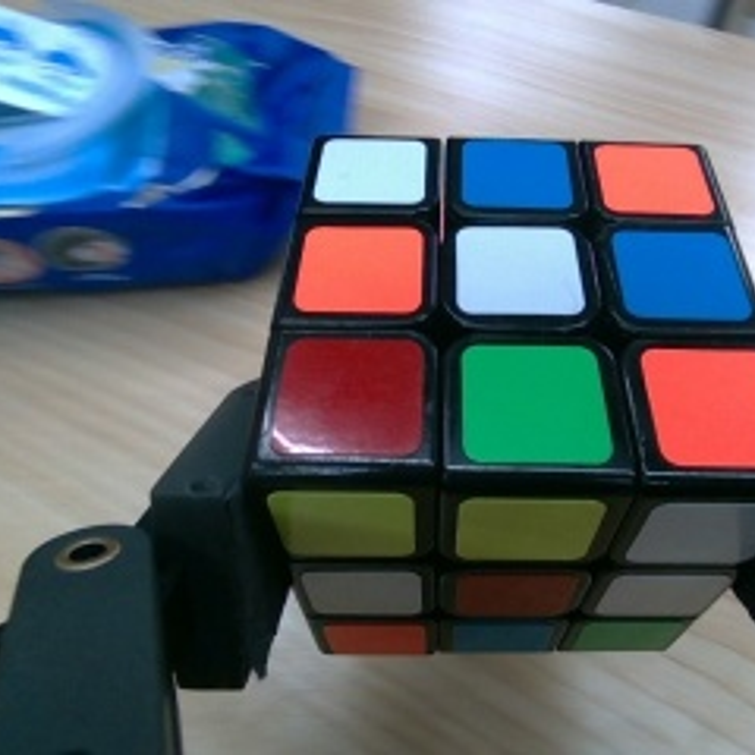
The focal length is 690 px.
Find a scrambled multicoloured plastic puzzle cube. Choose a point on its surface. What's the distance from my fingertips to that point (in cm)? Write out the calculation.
Where the fingertips would meet: pixel (498, 430), depth: about 11.2 cm
Scrambled multicoloured plastic puzzle cube: pixel (533, 464), depth: about 6.8 cm
Forward = object depth - fingertip depth = 6.8 - 11.2 = -4.4 cm
Right of the fingertips: about 0.0 cm
Down from the fingertips: about 0.0 cm
Straight-line distance = sqrt(forward^2 + right^2 + down^2) = sqrt((-4.4)^2 + 0.0^2 + 0.0^2) = 4.4 cm
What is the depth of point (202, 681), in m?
0.073
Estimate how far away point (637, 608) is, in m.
0.090
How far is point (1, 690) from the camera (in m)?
0.049
